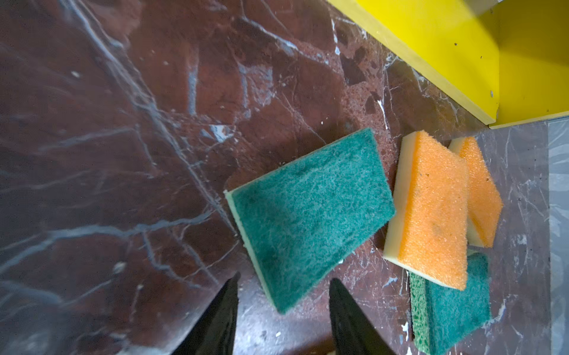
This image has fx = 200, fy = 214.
Which horizontal direction does the green sponge at 311,210 take toward the orange sponge at 425,240 in this image, right or left?
A) left
B) right
B
Moving forward 0.87 inches, would the gripper's fingertips stop short of the green sponge at 311,210?
A) Yes
B) No
A
